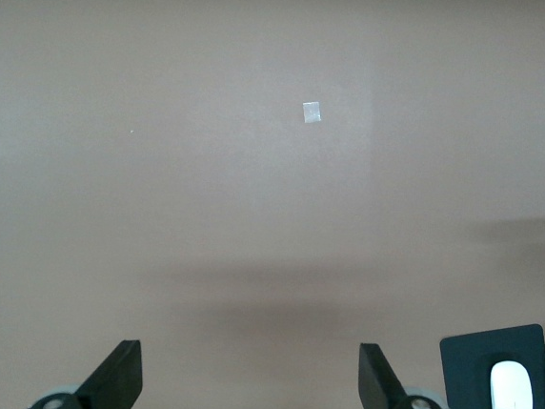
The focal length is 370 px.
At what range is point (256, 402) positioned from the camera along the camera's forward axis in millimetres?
593

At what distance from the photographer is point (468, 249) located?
566mm

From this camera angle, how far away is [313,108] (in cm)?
55.9

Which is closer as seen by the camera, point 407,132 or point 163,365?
point 407,132

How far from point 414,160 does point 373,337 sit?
0.934 ft

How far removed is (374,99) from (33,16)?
53.1 cm

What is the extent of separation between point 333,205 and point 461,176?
7.83 inches

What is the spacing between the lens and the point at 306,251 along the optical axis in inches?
22.59

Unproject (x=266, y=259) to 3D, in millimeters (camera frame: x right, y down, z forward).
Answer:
(-10, 87, 577)

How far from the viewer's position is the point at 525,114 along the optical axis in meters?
0.549

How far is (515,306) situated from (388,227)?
23.9 cm

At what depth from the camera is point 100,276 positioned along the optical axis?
587 mm

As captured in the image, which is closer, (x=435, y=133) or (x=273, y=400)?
(x=435, y=133)

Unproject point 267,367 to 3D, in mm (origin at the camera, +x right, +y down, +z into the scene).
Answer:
(-8, 263, 589)

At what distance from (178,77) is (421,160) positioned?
1.277 feet

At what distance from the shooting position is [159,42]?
1.832ft

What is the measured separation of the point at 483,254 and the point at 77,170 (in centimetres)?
64.5

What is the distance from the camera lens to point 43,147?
1.890 feet

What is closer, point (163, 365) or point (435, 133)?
point (435, 133)

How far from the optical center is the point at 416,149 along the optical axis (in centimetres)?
55.8

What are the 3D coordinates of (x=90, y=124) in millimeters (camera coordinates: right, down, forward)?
(-282, -123, 571)
